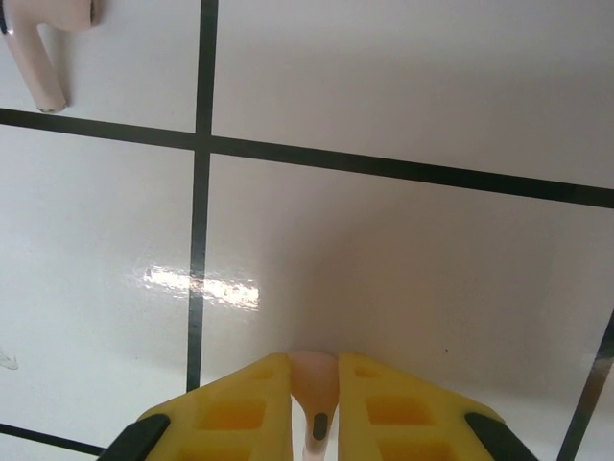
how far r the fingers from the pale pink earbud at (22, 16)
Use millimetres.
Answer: Looks like 100 mm.
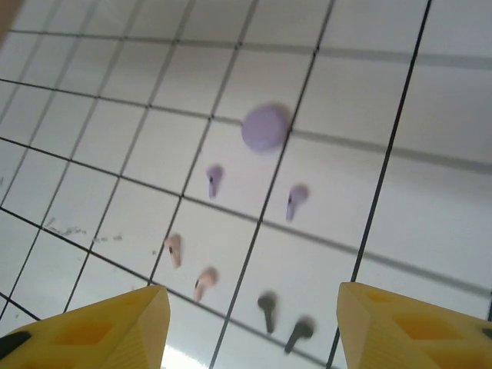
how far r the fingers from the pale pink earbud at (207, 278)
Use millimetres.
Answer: Looks like 224 mm.
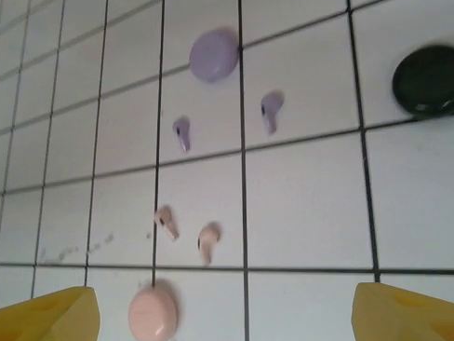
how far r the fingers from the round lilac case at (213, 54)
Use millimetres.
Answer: Looks like 280 mm.
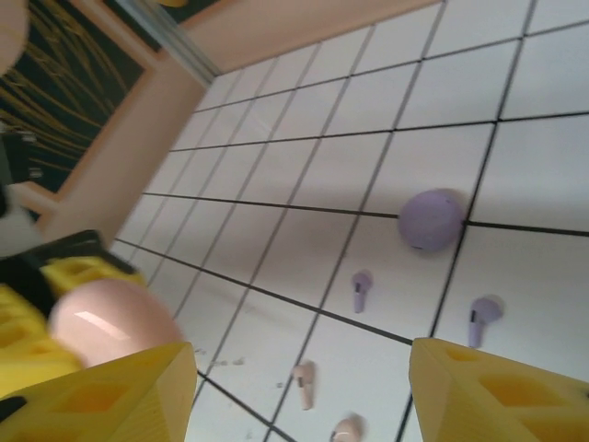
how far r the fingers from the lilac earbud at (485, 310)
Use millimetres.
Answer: Looks like 189 mm.
